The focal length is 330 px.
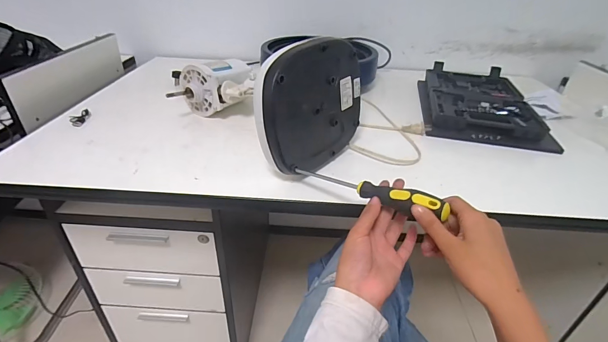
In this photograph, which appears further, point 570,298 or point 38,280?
point 38,280

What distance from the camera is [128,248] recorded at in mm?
689

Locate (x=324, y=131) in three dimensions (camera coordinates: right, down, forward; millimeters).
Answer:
(33, -63, 532)

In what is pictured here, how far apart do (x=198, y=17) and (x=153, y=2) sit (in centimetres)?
13.4

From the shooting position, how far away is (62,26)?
1.424 metres

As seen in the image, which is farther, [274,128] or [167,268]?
[167,268]

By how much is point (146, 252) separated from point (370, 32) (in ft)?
2.776

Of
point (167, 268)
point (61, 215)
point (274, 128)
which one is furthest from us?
point (167, 268)

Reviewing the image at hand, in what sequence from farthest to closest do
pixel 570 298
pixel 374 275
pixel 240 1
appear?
pixel 240 1
pixel 570 298
pixel 374 275

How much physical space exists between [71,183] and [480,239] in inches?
20.88

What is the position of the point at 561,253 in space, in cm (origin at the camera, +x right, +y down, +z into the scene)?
(65.5, 21.0, 84.4)

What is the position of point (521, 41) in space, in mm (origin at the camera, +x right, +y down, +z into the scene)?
(646, -385, 986)

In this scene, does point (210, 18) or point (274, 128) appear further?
point (210, 18)

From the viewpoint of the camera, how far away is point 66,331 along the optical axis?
102.4 centimetres

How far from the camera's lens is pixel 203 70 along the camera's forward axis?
0.635m

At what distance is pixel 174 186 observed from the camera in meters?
0.490

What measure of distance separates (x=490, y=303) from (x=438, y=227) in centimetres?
7.9

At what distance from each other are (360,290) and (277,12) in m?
0.963

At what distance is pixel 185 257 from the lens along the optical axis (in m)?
0.701

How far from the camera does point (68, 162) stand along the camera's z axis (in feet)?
1.716

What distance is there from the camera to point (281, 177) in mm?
517

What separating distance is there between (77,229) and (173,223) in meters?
0.196

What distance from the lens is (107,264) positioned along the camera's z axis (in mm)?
703
